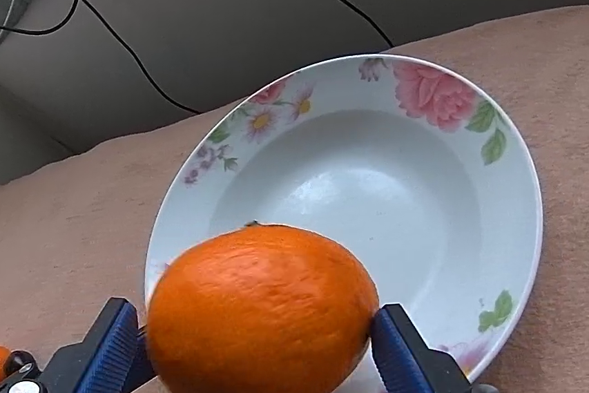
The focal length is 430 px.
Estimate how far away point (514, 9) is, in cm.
31.5
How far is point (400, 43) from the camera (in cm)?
37.9
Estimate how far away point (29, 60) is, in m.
0.47
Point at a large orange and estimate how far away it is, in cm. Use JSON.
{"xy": [264, 313], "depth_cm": 11.1}
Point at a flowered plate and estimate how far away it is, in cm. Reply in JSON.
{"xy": [393, 157], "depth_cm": 19.2}
